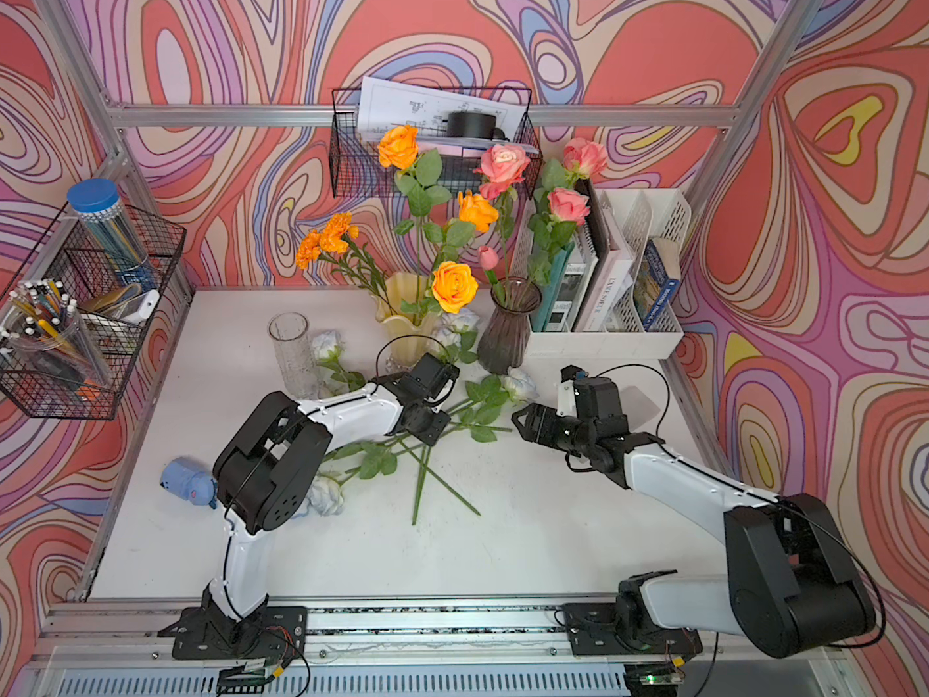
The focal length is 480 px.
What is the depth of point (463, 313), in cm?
110.8
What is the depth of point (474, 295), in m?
0.690
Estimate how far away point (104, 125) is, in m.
0.901
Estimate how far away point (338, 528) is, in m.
0.863
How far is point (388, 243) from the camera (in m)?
1.171
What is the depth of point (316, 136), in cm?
97.1
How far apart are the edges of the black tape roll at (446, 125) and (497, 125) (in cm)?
8.9
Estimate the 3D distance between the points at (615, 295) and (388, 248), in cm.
52.3
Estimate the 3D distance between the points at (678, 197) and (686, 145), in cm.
11.0
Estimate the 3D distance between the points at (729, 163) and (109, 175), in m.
1.205
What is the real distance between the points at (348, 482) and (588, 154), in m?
0.727
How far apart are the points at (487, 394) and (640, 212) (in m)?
0.522
